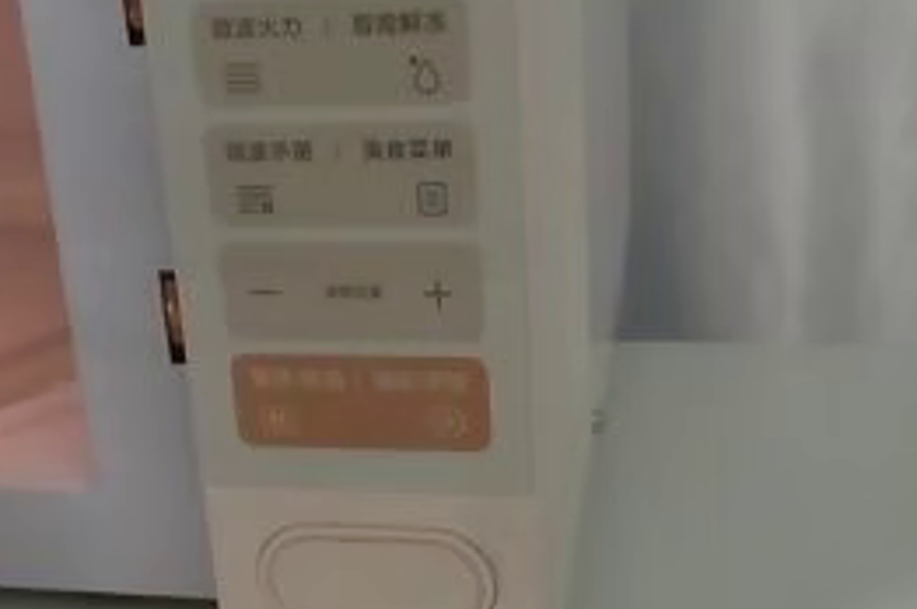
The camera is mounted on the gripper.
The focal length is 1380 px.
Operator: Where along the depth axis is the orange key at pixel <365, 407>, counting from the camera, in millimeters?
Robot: Close to 308mm.
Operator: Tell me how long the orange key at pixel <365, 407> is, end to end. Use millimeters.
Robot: My estimate is 58mm.
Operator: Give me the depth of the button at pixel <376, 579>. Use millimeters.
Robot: The camera is 324mm from the button at pixel <376, 579>.
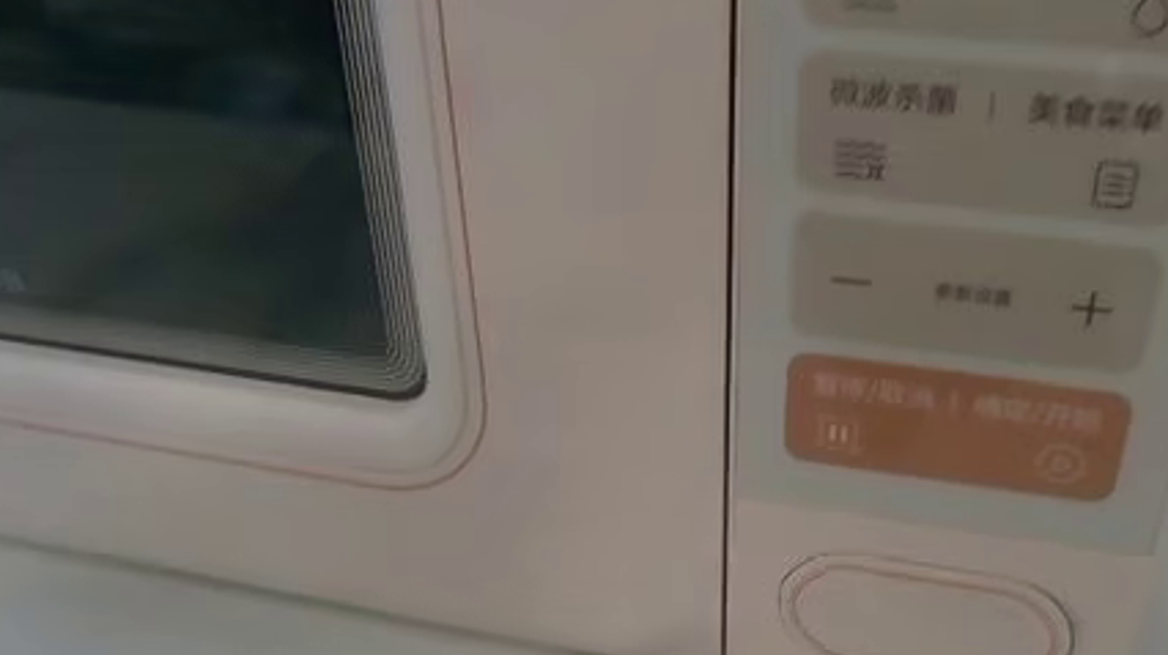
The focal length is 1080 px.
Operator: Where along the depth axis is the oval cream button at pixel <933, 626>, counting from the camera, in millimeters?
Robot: Close to 213mm.
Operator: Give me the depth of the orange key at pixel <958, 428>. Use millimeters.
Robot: The camera is 189mm from the orange key at pixel <958, 428>.
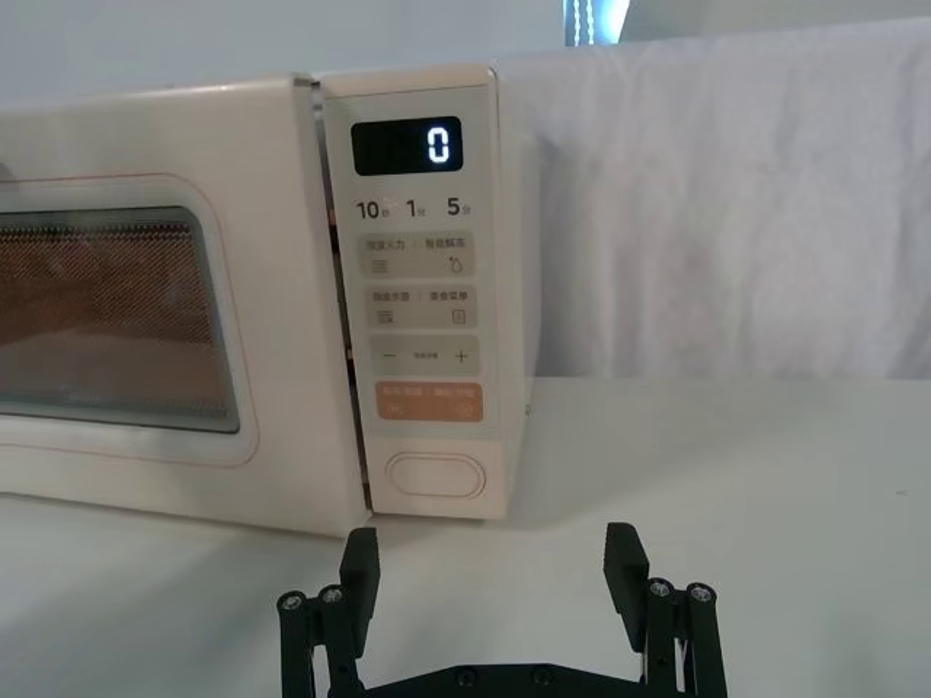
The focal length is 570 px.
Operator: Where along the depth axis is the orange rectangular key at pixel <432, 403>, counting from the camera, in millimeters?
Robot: Close to 308mm.
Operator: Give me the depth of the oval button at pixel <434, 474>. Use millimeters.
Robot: The camera is 324mm from the oval button at pixel <434, 474>.
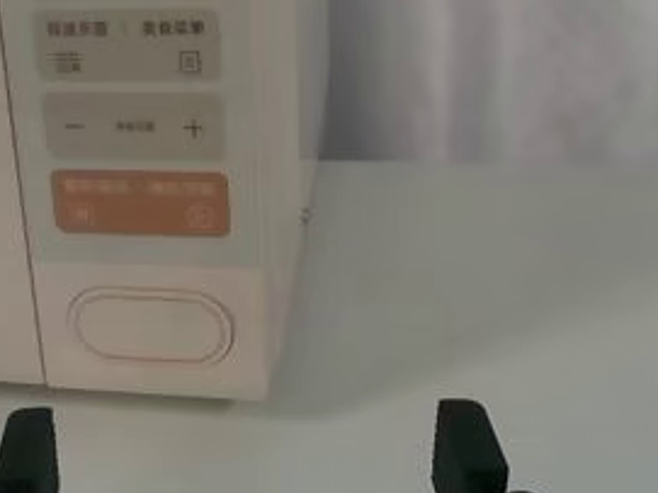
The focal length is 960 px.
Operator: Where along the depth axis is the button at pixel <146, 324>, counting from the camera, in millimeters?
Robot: Close to 324mm.
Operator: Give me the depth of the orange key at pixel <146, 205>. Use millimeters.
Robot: The camera is 308mm from the orange key at pixel <146, 205>.
